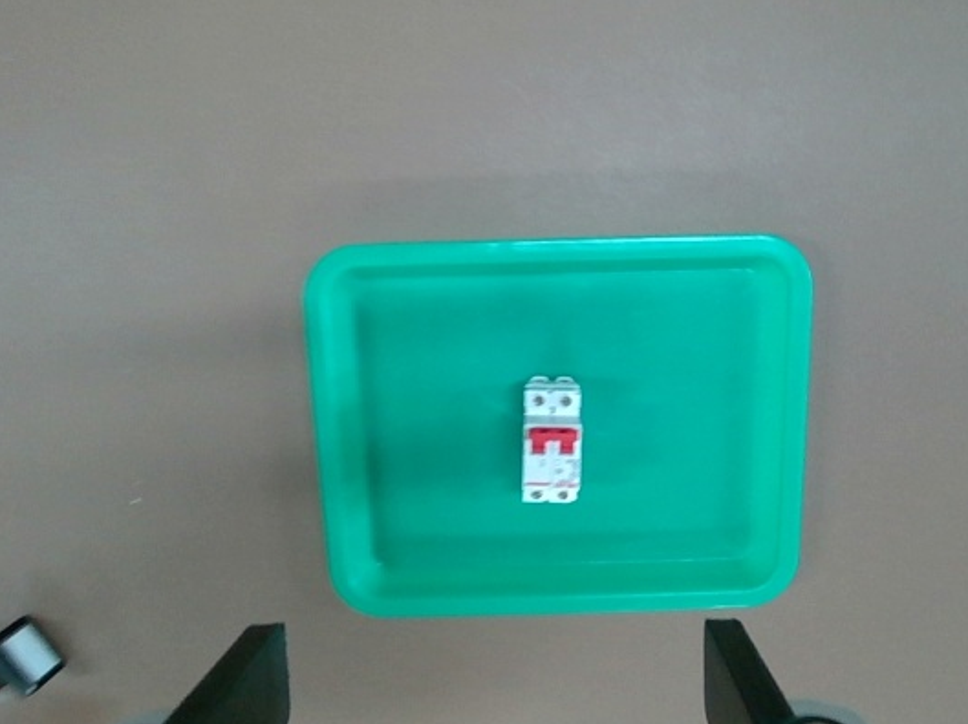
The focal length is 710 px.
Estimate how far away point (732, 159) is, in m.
0.467
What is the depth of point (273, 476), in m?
0.511
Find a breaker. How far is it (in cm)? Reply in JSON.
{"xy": [553, 441], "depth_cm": 43.8}
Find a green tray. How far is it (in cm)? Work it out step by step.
Pixel: (348, 556)
Endpoints: (316, 432), (806, 420)
Apparent span = √((806 - 316)² + (432 - 420)²) = 490 px
Real span ≈ 33.3 cm
Depth = focal length · real span / apparent span = 710 · 33.3 / 490 = 48.3 cm
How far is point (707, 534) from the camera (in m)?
0.521
